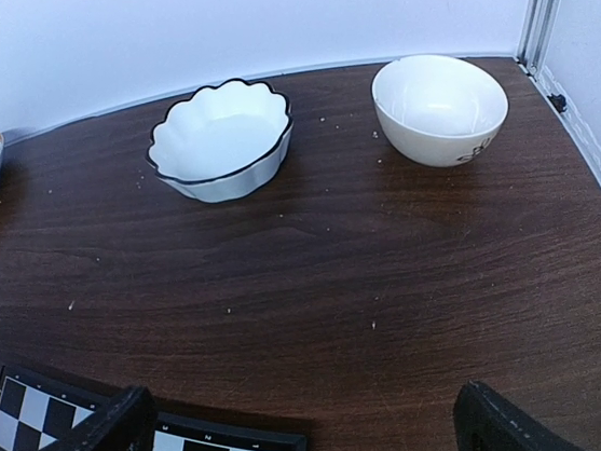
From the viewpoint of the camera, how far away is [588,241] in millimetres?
249

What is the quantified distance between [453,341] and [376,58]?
0.364 m

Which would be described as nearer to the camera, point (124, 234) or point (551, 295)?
point (551, 295)

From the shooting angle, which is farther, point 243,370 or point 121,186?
point 121,186

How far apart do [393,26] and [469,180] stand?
0.238 meters

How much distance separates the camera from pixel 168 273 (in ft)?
0.961

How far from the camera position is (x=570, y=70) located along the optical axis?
35.6cm

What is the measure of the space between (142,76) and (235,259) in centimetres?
32.1

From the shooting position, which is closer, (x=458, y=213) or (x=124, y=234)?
(x=458, y=213)

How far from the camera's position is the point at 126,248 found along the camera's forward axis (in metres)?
0.314

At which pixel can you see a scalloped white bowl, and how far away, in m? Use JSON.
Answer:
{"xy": [221, 138], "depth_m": 0.361}

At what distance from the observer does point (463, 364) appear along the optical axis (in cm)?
22.0

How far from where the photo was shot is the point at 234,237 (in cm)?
30.4

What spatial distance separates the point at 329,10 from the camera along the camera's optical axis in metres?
0.389

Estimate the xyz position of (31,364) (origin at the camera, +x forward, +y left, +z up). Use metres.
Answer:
(0.258, 0.247, -0.130)

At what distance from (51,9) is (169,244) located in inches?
14.21

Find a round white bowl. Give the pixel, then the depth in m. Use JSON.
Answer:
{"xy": [440, 107], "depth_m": 0.320}

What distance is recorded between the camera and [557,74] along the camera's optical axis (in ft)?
1.267

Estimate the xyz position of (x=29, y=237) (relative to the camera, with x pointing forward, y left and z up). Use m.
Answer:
(0.344, 0.314, -0.016)
